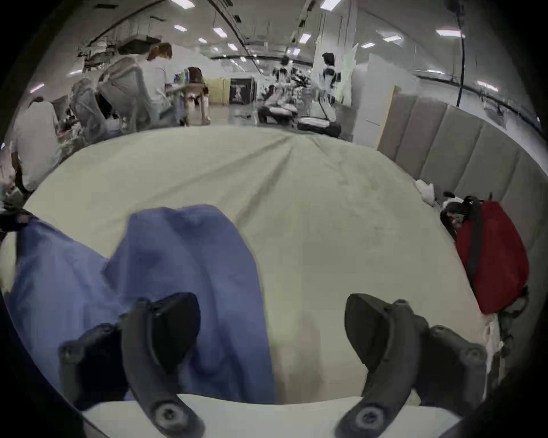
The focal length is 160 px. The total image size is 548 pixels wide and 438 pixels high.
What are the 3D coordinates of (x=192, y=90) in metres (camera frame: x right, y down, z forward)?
(-0.852, -1.342, 1.199)

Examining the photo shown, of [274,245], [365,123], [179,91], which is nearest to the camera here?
[274,245]

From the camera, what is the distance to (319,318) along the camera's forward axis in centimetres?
12.5

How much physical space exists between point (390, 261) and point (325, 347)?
14.9cm

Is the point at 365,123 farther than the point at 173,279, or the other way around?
the point at 365,123

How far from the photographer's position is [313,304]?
0.135 metres

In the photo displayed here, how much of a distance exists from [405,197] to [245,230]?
41.2 cm

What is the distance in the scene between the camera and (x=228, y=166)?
31.3 centimetres

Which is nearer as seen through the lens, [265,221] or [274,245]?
[274,245]

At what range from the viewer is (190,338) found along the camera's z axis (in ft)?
0.239

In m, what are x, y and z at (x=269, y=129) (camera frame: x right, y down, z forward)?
(-0.017, -0.372, 0.612)

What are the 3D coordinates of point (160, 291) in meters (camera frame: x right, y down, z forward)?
(-0.105, 0.067, 0.117)

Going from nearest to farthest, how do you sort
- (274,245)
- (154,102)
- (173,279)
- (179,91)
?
(173,279) < (274,245) < (154,102) < (179,91)

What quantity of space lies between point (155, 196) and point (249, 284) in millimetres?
213

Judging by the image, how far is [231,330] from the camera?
0.349 feet

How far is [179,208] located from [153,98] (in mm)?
1253

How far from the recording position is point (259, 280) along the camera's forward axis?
148 mm

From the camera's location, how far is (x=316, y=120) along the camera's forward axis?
221.3cm

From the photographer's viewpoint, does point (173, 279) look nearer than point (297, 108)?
Yes

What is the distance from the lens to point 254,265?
15.4 cm

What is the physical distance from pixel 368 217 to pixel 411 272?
0.115 meters

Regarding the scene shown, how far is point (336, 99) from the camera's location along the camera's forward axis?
83.63 inches

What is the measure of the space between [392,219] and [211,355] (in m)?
0.332
